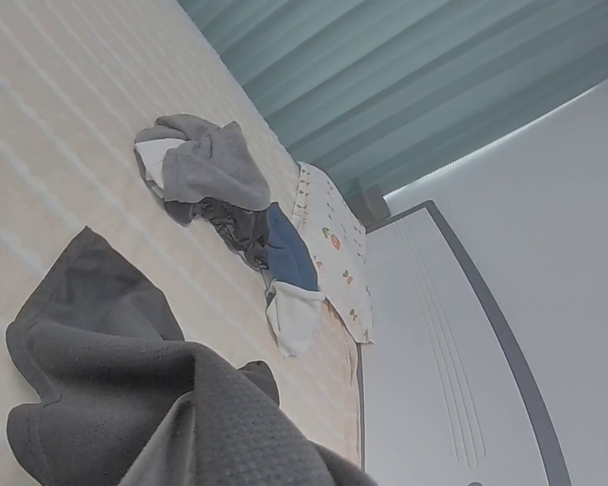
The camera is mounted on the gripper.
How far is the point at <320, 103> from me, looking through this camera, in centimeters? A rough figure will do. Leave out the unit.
161
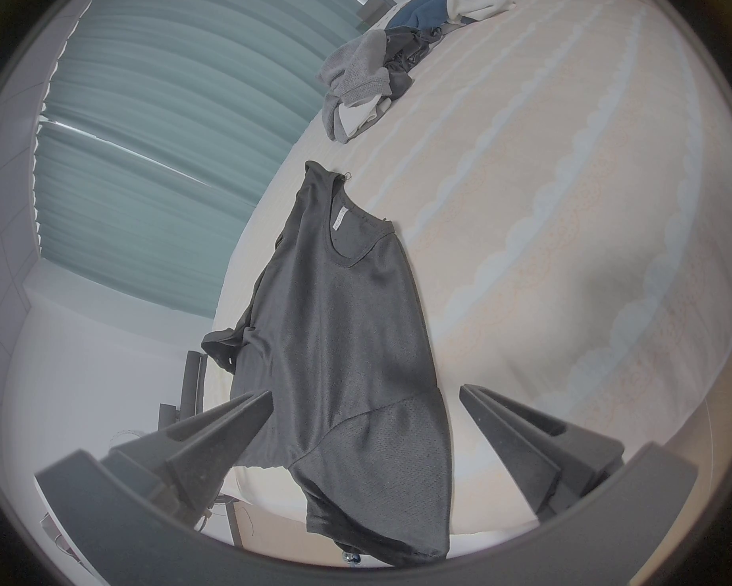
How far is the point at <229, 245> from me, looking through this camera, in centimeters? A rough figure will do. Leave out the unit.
163
